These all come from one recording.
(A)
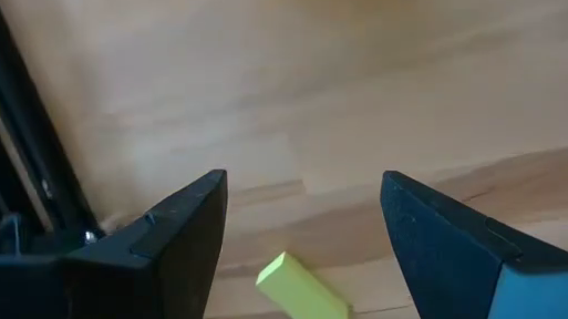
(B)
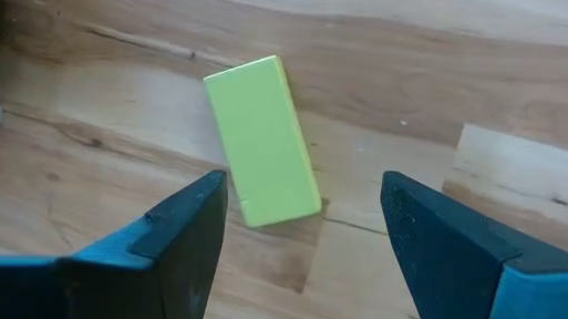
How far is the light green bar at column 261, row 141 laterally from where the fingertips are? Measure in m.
0.016 m to the left
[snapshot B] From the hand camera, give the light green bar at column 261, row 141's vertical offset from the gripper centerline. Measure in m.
0.003 m up
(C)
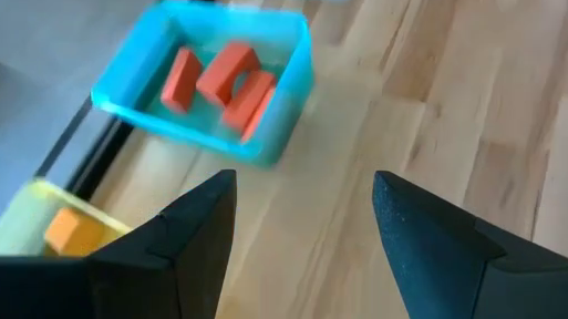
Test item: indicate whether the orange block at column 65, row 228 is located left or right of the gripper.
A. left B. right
A
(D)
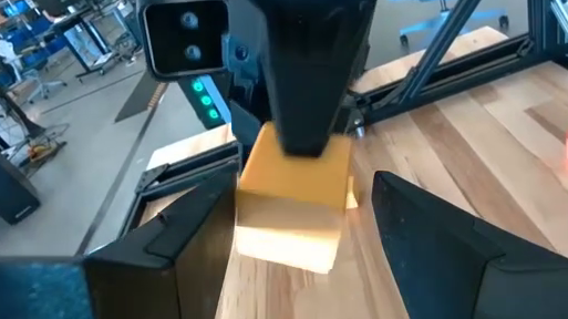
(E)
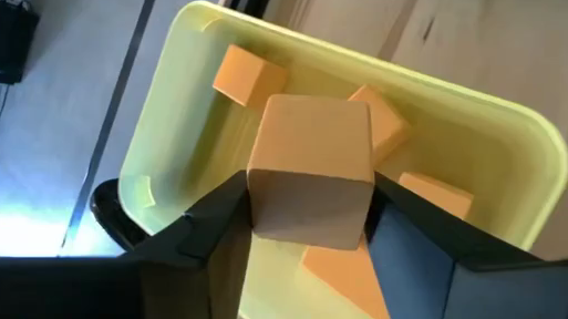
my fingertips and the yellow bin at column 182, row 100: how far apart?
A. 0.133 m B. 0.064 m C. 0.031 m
A
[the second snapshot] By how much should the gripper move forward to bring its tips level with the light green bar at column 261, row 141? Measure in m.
0.030 m
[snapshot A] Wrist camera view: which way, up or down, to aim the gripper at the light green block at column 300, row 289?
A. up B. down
B
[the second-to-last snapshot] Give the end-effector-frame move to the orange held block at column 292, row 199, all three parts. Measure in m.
0.006 m to the left, 0.000 m down, 0.006 m back
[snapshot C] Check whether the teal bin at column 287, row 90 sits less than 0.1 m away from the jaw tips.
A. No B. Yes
A
